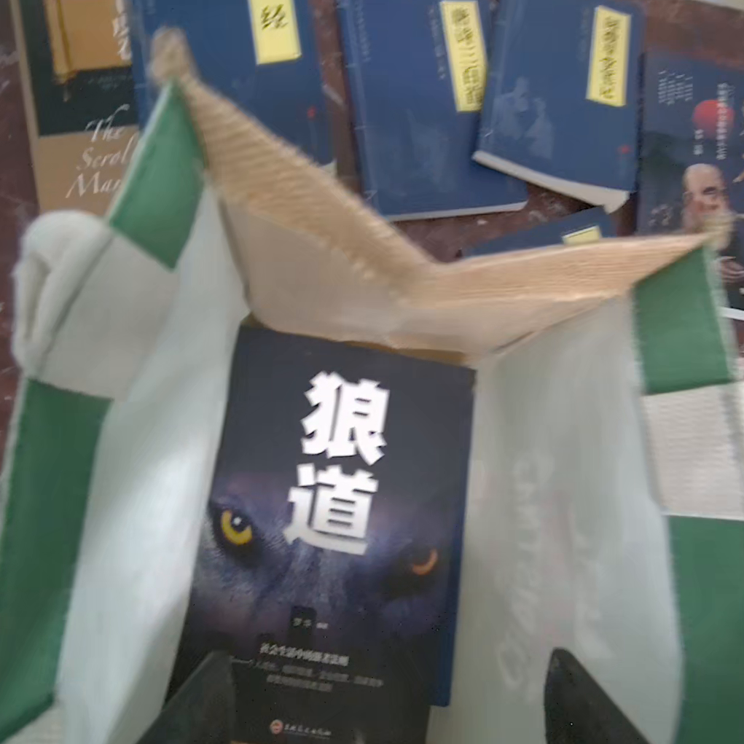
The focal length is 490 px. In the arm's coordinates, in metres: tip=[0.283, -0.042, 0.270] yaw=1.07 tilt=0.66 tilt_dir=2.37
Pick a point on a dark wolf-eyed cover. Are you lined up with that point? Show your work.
Dark wolf-eyed cover: pixel (333, 503)
Going straight down, the gripper lands at: (321, 544)
Error right in the image ≈ 0.006 m
Error up in the image ≈ 0.022 m
Image right, in the arm's axes = (cos(yaw), sin(yaw)) = (cos(1.07), sin(1.07)) = (0.480, 0.877)
Image up, in the arm's axes = (-sin(yaw), cos(yaw)) = (-0.877, 0.480)
Move = error right × image right + error up × image up = 0.006 × (0.480, 0.877) + 0.022 × (-0.877, 0.480) = (-0.016, 0.016) m
Goal = tip + move = (0.283, -0.042) + (-0.016, 0.016) = (0.267, -0.026) m
Distance to move = √((-0.016)² + 0.016²) = 0.023 m
Lined up (within 0.02 m)? 0.023 ≥ 0.02, so no
